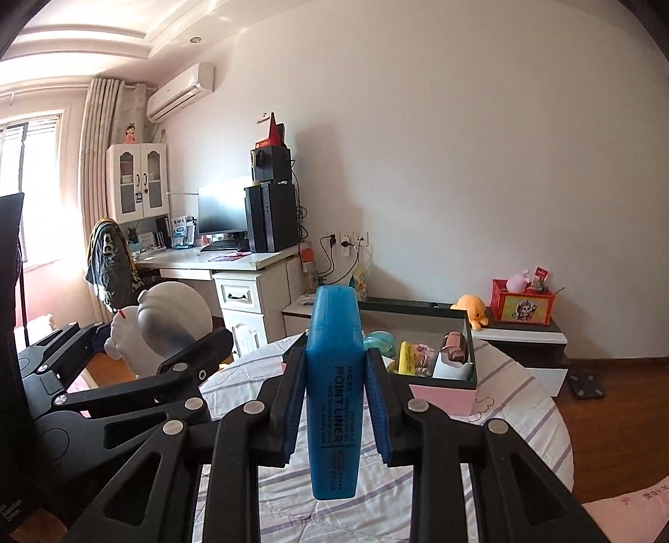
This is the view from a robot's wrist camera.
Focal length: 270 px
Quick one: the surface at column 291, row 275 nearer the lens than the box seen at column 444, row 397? No.
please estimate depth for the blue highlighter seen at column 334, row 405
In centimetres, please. About 10.5 centimetres.
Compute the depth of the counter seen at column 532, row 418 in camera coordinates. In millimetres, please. About 252 millimetres.
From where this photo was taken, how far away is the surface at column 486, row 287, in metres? About 1.351 metres.
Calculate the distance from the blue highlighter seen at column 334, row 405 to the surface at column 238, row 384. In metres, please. About 0.350 metres.
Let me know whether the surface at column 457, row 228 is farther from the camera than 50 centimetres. Yes.
